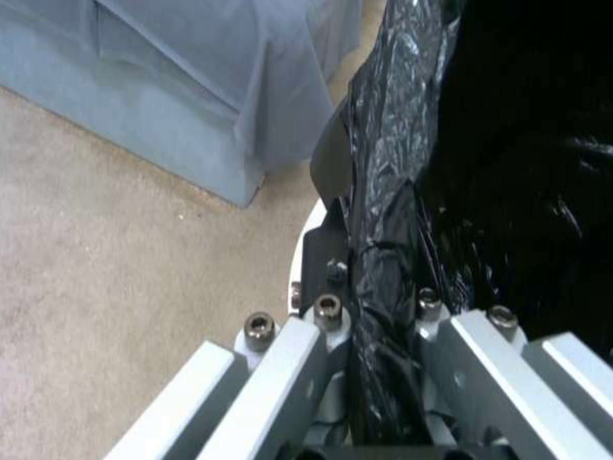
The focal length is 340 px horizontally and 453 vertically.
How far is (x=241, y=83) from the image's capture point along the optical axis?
0.413 m

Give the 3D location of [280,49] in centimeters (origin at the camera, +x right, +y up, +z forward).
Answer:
(-3.0, 15.7, 39.1)

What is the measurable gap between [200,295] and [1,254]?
11.65 inches

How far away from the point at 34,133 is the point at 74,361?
1.195ft

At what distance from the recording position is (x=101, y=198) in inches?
22.27

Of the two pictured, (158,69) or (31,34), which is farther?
(31,34)

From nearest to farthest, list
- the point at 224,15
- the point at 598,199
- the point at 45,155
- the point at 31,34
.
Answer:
1. the point at 598,199
2. the point at 224,15
3. the point at 31,34
4. the point at 45,155

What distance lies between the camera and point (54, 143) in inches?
23.90

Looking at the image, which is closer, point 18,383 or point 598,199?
point 598,199

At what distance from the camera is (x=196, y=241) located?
0.552m

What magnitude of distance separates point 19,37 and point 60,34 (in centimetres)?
10.1

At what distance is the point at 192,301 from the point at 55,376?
179mm

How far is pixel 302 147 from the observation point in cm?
48.9

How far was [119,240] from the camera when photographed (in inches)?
21.05

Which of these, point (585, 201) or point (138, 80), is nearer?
point (585, 201)

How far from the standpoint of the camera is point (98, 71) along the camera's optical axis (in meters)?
0.507

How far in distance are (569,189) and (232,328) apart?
41.6cm

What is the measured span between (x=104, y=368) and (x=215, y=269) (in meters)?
0.177

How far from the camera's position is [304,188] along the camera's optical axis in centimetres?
63.4

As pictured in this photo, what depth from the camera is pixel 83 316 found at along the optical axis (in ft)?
1.548

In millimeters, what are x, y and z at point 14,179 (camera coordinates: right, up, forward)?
(-486, 64, 561)

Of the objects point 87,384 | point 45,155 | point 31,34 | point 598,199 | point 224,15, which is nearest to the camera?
point 598,199

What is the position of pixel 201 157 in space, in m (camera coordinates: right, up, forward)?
(-0.167, 0.085, 0.535)
